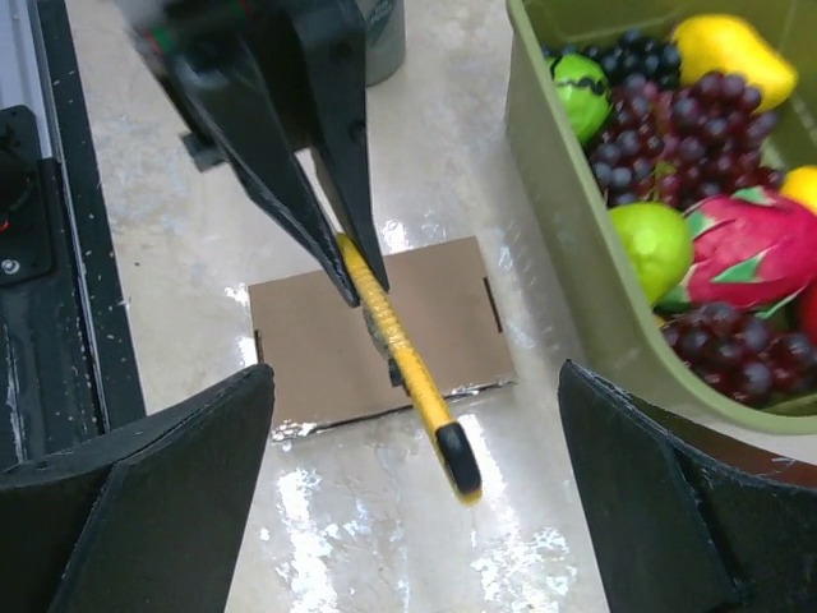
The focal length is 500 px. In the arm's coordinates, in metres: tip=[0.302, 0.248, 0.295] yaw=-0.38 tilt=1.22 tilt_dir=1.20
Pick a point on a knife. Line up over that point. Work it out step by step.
Knife: pixel (405, 358)
Spot straight below the gripper: (415, 392)
Error right in the image ≈ -0.003 m
Error up in the image ≈ 0.014 m
Image right, in the arm's axes = (cos(yaw), sin(yaw)) = (cos(-0.38), sin(-0.38)) = (0.929, -0.371)
Image up, in the arm's axes = (-sin(yaw), cos(yaw)) = (0.371, 0.929)
Move = error right · image right + error up · image up = -0.003 · (0.929, -0.371) + 0.014 · (0.371, 0.929) = (0.002, 0.014) m
New position = tip + move = (0.302, 0.248) + (0.002, 0.014) = (0.304, 0.262) m
Distance to move = √(0.002² + 0.014²) = 0.014 m
Lined up to begin with (within 0.02 m)? 0.014 < 0.02, so yes
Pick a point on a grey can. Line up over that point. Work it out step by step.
Grey can: pixel (379, 33)
Spot straight below the gripper: (415, 392)
Error right in the image ≈ -0.039 m
Error up in the image ≈ 0.375 m
Image right, in the arm's axes = (cos(yaw), sin(yaw)) = (cos(-0.38), sin(-0.38)) = (0.929, -0.371)
Image up, in the arm's axes = (-sin(yaw), cos(yaw)) = (0.371, 0.929)
Move = error right · image right + error up · image up = -0.039 · (0.929, -0.371) + 0.375 · (0.371, 0.929) = (0.103, 0.363) m
New position = tip + move = (0.302, 0.248) + (0.103, 0.363) = (0.405, 0.611) m
Distance to move = √(0.103² + 0.363²) = 0.377 m
Lined up to begin with (within 0.02 m)? 0.377 ≥ 0.02, so no
